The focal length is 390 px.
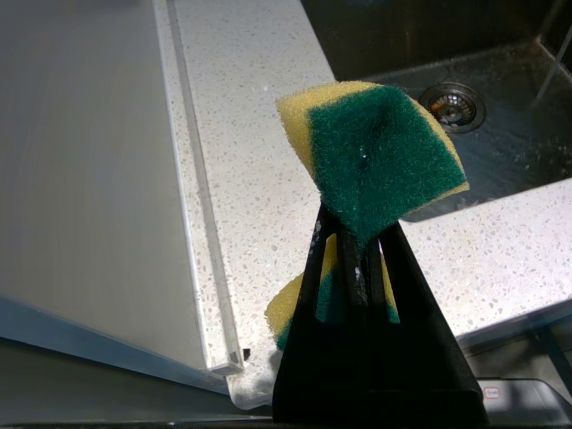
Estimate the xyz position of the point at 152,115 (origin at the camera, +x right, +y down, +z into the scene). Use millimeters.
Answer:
(-102, -75, 307)

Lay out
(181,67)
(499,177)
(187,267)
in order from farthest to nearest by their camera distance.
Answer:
(499,177) > (181,67) > (187,267)

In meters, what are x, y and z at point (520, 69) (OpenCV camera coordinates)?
(0.435, -0.271, 0.691)

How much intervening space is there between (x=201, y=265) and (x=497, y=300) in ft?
0.738

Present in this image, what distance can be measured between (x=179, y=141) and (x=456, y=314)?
26.5cm

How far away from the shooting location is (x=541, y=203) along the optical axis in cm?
32.1

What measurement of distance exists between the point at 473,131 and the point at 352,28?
0.869ft

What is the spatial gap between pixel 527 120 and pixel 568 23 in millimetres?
195

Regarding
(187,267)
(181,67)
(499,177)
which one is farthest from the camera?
(499,177)

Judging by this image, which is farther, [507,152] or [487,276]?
[507,152]

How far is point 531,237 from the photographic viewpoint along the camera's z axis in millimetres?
306

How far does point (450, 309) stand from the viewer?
0.286 metres

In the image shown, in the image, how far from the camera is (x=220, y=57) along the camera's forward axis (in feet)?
1.470

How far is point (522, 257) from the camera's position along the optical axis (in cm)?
29.9

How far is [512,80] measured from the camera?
68.3 cm

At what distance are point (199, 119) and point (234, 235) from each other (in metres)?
0.140

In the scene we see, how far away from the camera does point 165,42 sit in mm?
399

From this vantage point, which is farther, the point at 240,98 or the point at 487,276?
the point at 240,98

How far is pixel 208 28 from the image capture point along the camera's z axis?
471 mm

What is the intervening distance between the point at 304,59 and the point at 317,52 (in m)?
0.018

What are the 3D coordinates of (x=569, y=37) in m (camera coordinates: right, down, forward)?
(0.503, -0.315, 0.652)

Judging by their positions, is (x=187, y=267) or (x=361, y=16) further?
(x=361, y=16)

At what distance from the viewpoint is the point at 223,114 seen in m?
0.408
